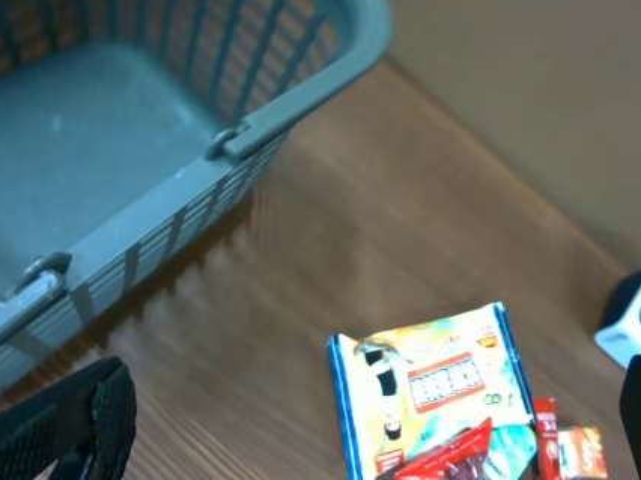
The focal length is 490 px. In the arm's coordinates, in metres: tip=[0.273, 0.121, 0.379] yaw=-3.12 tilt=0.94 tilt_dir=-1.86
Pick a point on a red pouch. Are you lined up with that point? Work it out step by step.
Red pouch: at (462, 450)
Spot straight below the gripper: (203, 418)
Offset right in the picture ≈ 0.227 m
Offset up in the picture ≈ -0.025 m
Picture right, in the arm's axes = (cos(yaw), sin(yaw)) = (cos(-3.12), sin(-3.12)) = (-1.000, -0.022)
Picture up, in the arm's axes = (-sin(yaw), cos(yaw)) = (0.022, -1.000)
Move = offset right × picture right + offset up × picture up = 0.227 × (-1.000, -0.022) + (-0.025) × (0.022, -1.000) = (-0.228, 0.020) m
Target = tip + move = (0.273, 0.121) + (-0.228, 0.020) = (0.045, 0.141) m
Length of the move = √((-0.228)² + 0.020²) = 0.229 m
Lined up (within 0.02 m)? 0.229 ≥ 0.02, so no
